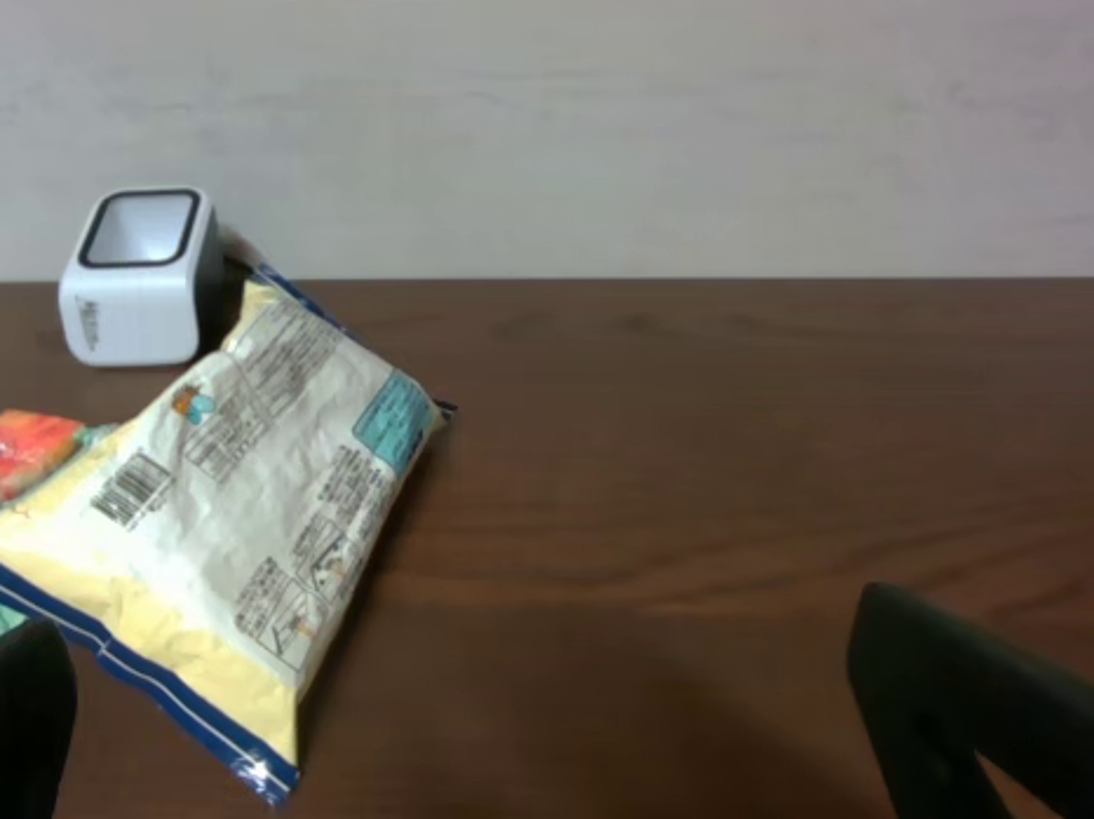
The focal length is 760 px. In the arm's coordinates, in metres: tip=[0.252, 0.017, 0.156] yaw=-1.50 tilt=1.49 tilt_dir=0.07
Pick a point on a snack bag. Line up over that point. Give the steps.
Snack bag: pixel (184, 547)
Where the gripper would land: below the image
Offset right in the image ≈ -0.089 m
Offset up in the image ≈ 0.133 m
Image right, in the arm's axes = (cos(yaw), sin(yaw)) = (cos(-1.50), sin(-1.50)) = (0.071, -0.997)
Image up, in the arm's axes = (-sin(yaw), cos(yaw)) = (0.997, 0.071)
Move = offset right × image right + offset up × image up = -0.089 × (0.071, -0.997) + 0.133 × (0.997, 0.071) = (0.126, 0.098) m
Goal = tip + move = (0.252, 0.017) + (0.126, 0.098) = (0.378, 0.115) m
Distance to move = √(0.126² + 0.098²) = 0.160 m
Lined up before moving (within 0.02 m)? 0.160 ≥ 0.02, so no
